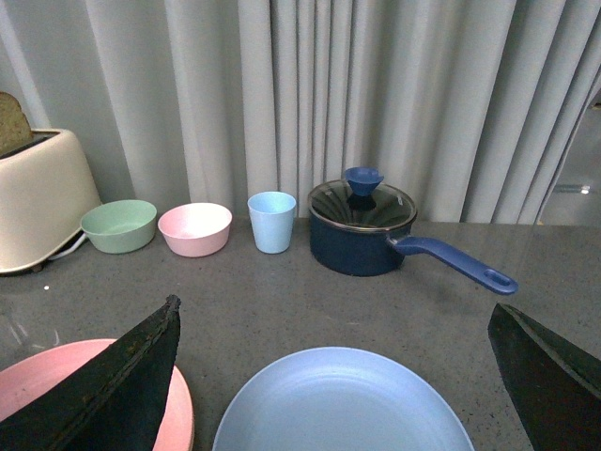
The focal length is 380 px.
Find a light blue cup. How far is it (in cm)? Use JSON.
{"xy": [272, 215], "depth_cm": 56.4}
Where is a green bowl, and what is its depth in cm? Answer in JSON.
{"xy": [134, 218], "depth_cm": 66.9}
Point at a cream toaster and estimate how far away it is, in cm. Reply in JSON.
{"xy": [49, 190], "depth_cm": 56.5}
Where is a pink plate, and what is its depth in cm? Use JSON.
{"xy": [30, 378], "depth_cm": 36.5}
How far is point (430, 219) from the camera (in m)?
0.720
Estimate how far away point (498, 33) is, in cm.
53.1
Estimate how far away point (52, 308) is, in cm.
48.7
